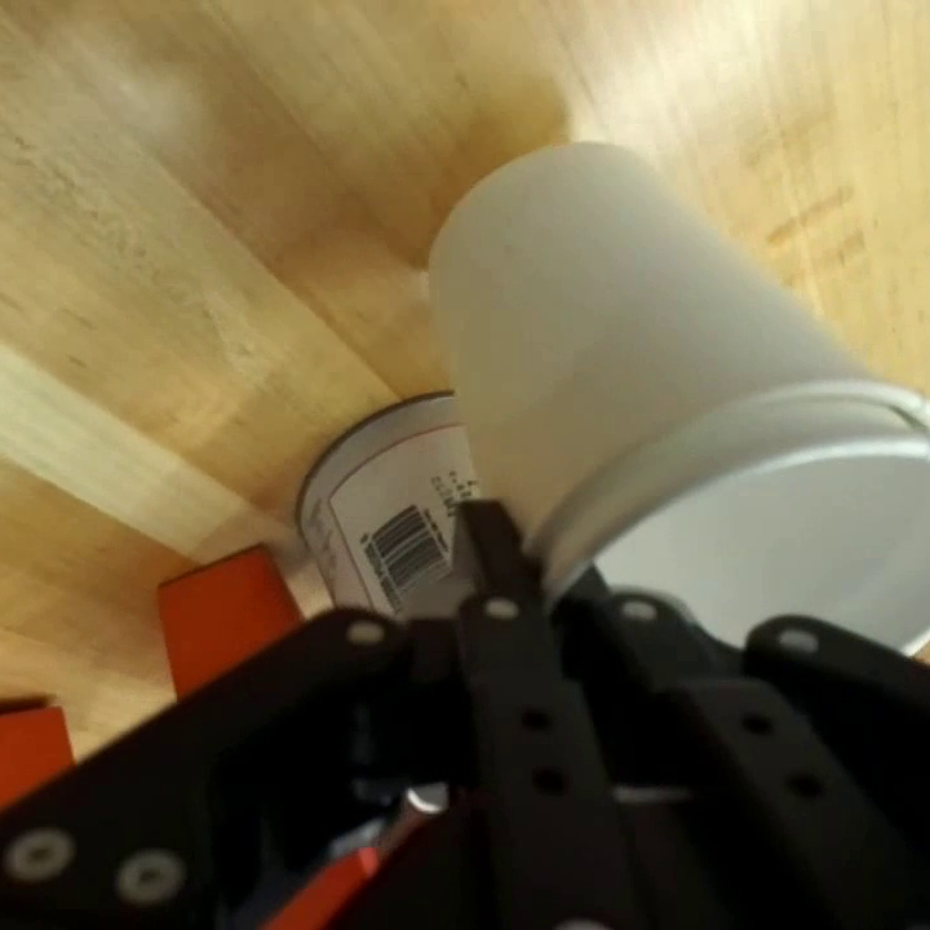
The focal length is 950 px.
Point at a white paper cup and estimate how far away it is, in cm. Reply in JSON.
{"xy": [643, 310], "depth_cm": 16.1}
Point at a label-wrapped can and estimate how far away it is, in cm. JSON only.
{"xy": [379, 504], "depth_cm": 24.6}
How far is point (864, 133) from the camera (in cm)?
24.4
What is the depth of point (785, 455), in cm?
13.3
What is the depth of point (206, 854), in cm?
8.5
